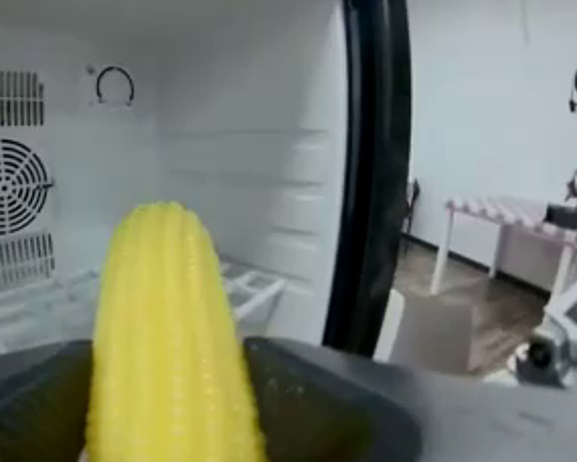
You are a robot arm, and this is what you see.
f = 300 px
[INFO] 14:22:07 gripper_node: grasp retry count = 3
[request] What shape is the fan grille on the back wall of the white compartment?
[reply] Round
[request] Depth reading at the yellow corn cob at (173,436) (cm)?
[reply] 6.9cm
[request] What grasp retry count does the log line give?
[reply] 3 retries
[request] Estimate depth: the spot at (65,157). Give it in cm.
[reply] 22.1cm
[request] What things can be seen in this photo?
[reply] A corn cob held in dark gripper jaws, a white compartment with vents and a wire rack, and a table with a checked cover on a wooden floor.
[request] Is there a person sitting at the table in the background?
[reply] No, nobody is sitting at the table.
[request] How far back from the lens is the spot at (248,434) (cm)?
[reply] 8.2cm
